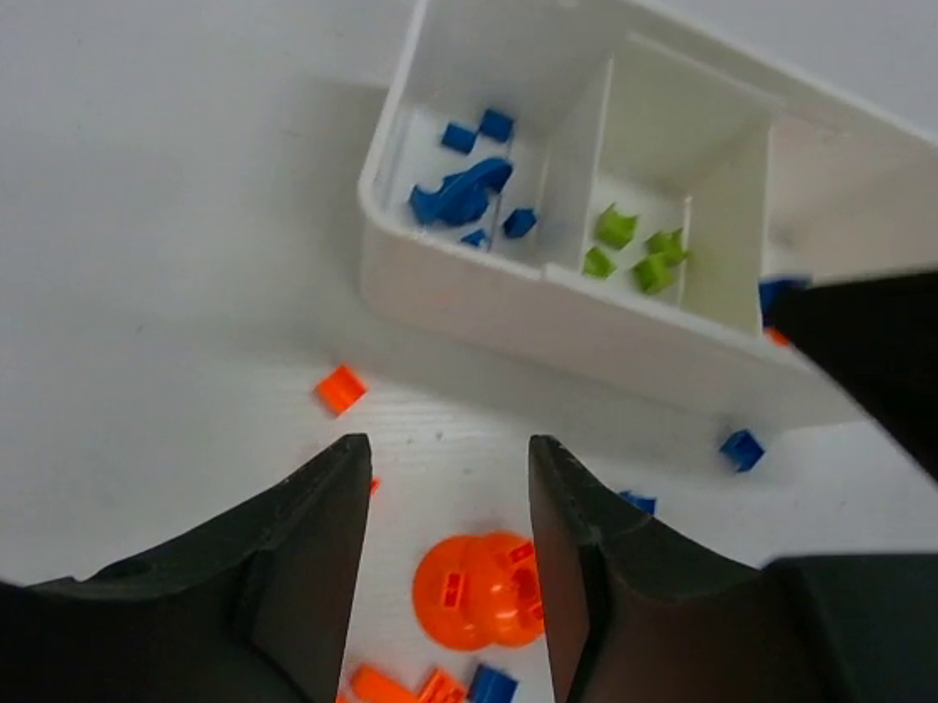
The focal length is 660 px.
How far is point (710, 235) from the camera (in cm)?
33.6
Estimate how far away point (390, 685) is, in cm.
24.7
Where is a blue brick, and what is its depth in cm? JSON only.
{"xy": [492, 690], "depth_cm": 26.7}
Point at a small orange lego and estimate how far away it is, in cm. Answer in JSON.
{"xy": [373, 685], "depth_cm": 24.5}
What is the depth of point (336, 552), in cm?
11.1
